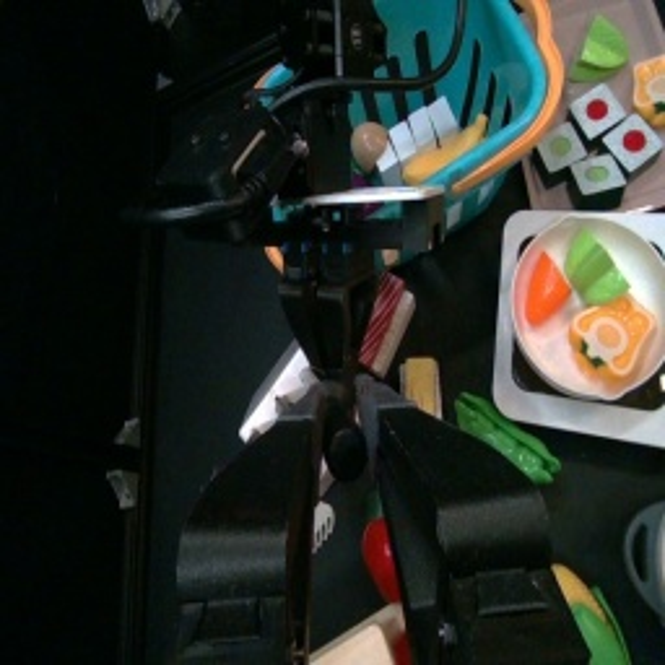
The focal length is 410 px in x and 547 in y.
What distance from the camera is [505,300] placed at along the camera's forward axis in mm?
368

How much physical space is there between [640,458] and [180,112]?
0.662m

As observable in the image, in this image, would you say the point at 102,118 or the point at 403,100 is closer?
the point at 403,100

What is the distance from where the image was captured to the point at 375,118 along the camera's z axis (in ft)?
1.502

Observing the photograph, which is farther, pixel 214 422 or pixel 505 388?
pixel 214 422

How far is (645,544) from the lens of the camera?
285 mm

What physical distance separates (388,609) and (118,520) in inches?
11.92

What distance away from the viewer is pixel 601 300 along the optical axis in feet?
1.045

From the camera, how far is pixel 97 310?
1.523 ft

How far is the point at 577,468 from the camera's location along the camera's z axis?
0.342 meters

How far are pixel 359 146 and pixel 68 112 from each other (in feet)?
1.118

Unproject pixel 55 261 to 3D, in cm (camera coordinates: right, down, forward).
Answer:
(-28.3, -5.9, 42.1)

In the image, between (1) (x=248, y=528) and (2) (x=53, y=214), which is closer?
(1) (x=248, y=528)

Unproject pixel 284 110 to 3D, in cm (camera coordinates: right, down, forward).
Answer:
(-2.2, -9.1, 21.8)

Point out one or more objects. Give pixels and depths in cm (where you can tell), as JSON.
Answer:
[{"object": "block", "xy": [274, 401]}, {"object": "egg", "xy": [611, 336], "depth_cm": 31.0}]

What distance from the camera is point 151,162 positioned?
59.1 cm

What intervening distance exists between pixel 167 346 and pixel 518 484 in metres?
0.503

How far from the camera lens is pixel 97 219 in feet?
1.593
